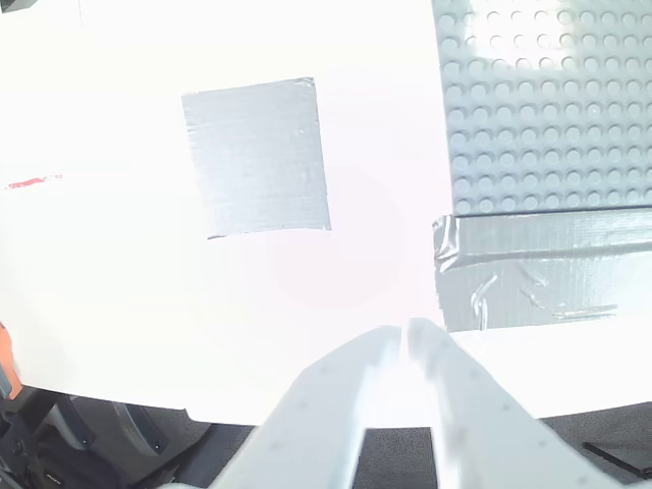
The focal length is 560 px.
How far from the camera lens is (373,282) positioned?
0.212 metres

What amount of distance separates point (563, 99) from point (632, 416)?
3.701 feet

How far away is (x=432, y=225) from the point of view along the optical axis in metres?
0.200

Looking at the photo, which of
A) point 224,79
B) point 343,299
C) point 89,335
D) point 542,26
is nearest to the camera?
point 542,26

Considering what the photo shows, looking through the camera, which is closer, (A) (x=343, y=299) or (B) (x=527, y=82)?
(B) (x=527, y=82)

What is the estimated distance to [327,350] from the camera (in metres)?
0.228

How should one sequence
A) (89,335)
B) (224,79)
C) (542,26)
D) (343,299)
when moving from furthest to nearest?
1. (89,335)
2. (343,299)
3. (224,79)
4. (542,26)

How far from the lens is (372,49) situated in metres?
0.177

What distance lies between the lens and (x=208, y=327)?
0.763 ft

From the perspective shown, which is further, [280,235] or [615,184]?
[280,235]

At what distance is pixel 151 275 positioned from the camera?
8.91 inches

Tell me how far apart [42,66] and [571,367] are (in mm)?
263

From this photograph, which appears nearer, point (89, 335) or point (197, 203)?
point (197, 203)

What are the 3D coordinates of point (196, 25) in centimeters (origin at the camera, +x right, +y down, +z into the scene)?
(-5.8, -7.1, 18.1)

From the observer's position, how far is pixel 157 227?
0.709 ft

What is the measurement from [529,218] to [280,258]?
95mm

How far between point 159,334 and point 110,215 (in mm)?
61

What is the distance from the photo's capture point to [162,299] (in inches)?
9.08

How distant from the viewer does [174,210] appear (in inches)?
8.34

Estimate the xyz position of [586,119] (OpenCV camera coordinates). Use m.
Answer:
(0.079, -0.036, 0.174)

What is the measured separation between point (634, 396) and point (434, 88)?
0.550ft

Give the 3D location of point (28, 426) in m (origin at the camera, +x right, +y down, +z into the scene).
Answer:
(-0.218, 0.134, 0.276)
